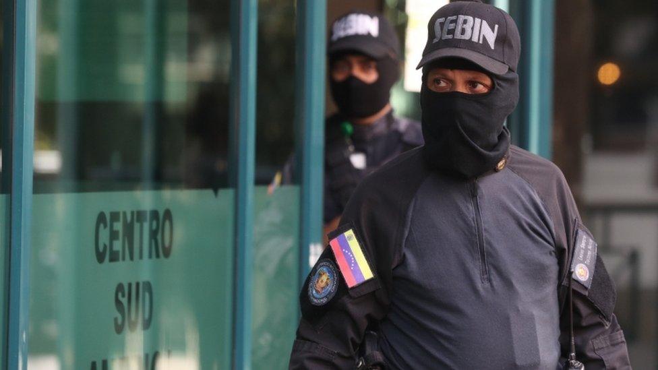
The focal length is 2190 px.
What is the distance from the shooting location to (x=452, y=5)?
5.39 meters

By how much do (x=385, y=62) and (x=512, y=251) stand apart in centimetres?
390

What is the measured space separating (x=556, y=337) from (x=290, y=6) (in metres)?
4.06

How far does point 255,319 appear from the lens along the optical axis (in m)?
8.85

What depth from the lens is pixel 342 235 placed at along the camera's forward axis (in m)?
5.27

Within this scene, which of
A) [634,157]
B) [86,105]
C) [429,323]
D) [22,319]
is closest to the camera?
[429,323]

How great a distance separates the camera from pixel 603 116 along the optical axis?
79.0 ft

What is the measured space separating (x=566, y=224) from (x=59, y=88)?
10.0ft

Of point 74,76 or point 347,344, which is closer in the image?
point 347,344

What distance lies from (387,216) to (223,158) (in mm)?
3596

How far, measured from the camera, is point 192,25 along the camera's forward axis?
8.67m

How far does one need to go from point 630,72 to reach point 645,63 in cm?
41

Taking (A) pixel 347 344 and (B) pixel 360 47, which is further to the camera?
(B) pixel 360 47

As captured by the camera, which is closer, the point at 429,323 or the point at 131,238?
the point at 429,323

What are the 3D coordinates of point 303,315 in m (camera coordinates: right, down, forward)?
(-0.06, 0.32, 5.36)

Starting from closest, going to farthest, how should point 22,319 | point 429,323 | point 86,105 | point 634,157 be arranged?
1. point 429,323
2. point 22,319
3. point 86,105
4. point 634,157

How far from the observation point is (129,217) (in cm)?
775

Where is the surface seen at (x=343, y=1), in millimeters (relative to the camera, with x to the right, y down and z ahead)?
(72, -915, 10875)

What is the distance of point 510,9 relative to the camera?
10273 millimetres

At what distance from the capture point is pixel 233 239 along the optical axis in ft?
28.4

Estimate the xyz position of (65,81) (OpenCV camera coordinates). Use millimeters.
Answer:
(-959, -376, 7969)

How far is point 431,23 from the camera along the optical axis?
5410 millimetres

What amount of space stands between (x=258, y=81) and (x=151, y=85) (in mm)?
506
